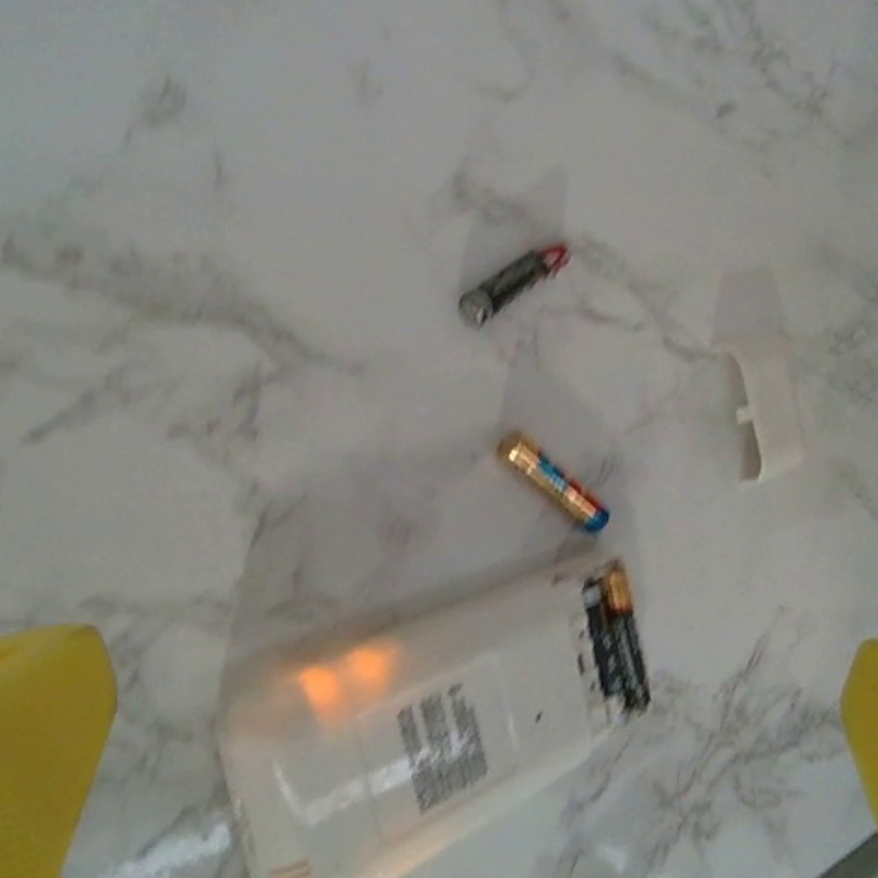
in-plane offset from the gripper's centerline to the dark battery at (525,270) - Right 12 millimeters and up 10 millimeters.
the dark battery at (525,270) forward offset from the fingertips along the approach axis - 147 millimeters.
